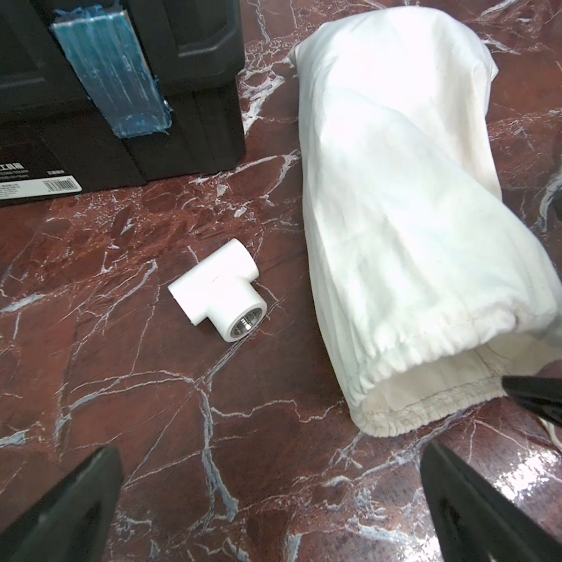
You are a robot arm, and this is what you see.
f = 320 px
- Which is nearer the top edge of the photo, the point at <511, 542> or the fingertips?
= the fingertips
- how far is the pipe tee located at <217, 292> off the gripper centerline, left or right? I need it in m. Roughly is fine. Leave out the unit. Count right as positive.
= -0.04
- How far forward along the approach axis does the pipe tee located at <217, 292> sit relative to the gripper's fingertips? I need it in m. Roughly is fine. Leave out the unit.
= 0.13
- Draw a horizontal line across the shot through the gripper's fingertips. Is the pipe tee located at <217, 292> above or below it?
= above
